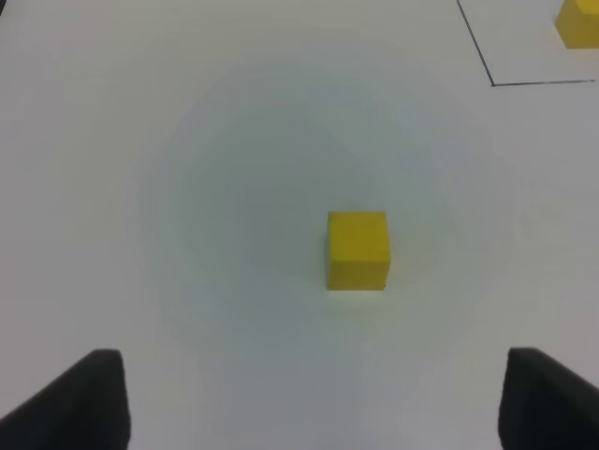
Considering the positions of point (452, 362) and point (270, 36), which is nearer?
point (452, 362)

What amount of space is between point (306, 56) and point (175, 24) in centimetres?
13.5

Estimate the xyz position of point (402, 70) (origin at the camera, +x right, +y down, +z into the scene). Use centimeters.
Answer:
(9.5, -13.8, 52.2)

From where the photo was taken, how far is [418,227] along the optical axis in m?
0.423

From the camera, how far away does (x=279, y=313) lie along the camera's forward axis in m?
0.382

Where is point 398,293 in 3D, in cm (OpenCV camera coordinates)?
(6.8, 4.9, 39.2)

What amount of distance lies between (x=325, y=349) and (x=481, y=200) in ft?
0.567

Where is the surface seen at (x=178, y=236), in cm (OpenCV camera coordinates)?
(-8.8, 1.1, 41.7)

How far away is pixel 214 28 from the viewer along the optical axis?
55.4 cm

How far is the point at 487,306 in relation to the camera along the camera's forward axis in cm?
38.7

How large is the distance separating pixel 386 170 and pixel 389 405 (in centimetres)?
18.7

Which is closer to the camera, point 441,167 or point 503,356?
point 503,356

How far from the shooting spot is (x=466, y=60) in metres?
0.531

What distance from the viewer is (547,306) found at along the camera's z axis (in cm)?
38.7

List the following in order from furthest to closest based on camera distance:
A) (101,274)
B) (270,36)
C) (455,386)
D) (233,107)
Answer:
(270,36)
(233,107)
(101,274)
(455,386)

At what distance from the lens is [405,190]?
443 millimetres

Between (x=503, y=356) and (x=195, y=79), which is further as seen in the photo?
(x=195, y=79)

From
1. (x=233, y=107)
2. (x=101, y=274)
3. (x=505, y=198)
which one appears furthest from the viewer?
(x=233, y=107)

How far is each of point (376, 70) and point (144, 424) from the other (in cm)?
35.5

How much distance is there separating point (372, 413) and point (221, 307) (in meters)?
0.119

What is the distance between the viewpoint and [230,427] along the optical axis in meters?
0.339

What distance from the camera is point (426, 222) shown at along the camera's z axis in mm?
426

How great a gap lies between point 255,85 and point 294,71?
40 mm
